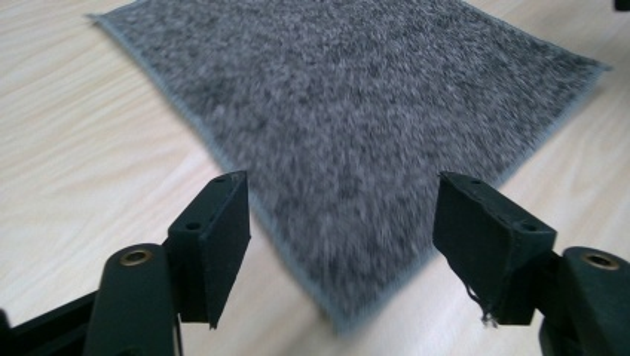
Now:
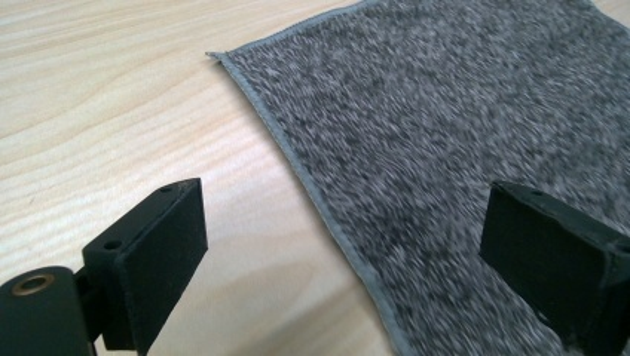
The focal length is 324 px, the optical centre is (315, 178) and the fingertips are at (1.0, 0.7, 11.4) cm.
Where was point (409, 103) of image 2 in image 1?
[235, 28]
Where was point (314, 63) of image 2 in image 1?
[166, 13]
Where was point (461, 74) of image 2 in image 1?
[278, 8]
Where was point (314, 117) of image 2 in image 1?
[166, 44]
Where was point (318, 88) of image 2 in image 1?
[168, 26]
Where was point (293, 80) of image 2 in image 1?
[147, 23]
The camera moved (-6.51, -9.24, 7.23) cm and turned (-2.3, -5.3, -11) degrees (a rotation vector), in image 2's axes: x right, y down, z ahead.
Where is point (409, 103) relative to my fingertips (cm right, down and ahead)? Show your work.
Match in image 1: (235, 28)
Lens distortion: small
Without the rotation = (235, 28) rotated by (2.3, 5.3, 11) degrees = (296, 4)
Shift in x = 296 - 409 = -113 px
Pixels from centre = 296 - 315 = -19 px
Depth = (focal length * move right - pixels from centre * move ahead) / shift = (324 * (-6.51) - (-19) * 7.23) / (-113) = (-2109.24 - (-137.37)) / (-113) = -1971.87 / (-113) = 17.5 cm
Right of the camera = (x - centre x) * depth / focal length = (409 - 315) * 17.5 / 324 = 5.1 cm
Down from the camera = (y - centre y) * depth / focal length = (103 - 178) * 17.5 / 324 = -4.1 cm
From the fingertips = (right, down, depth) - fingertips = (5.1, -4.1, 17.5) - (1.0, 0.7, 11.4) = (4.1, -4.8, 6.1) cm
Between the fingers? no
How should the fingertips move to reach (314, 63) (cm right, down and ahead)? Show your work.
Match in image 1: (166, 13)
Lens distortion: small
Without the rotation = (166, 13) rotated by (2.3, 5.3, 11) degrees = (232, -20)
Shift in y = -20 - 63 = -83 px
Pixels from centre = -20 - 178 = -198 px
Depth = (focal length * move down - pixels from centre * move ahead) / shift = (324 * (-9.24) - (-198) * 7.23) / (-83) = (-2993.76 - (-1431.54)) / (-83) = -1562.22 / (-83) = 18.8 cm
Right of the camera = (x - centre x) * depth / focal length = (314 - 315) * 18.8 / 324 = -0.1 cm
Down from the camera = (y - centre y) * depth / focal length = (63 - 178) * 18.8 / 324 = -6.7 cm
From the fingertips = (right, down, depth) - fingertips = (-0.1, -6.7, 18.8) - (1.0, 0.7, 11.4) = (-1.1, -7.4, 7.4) cm
Between the fingers? no
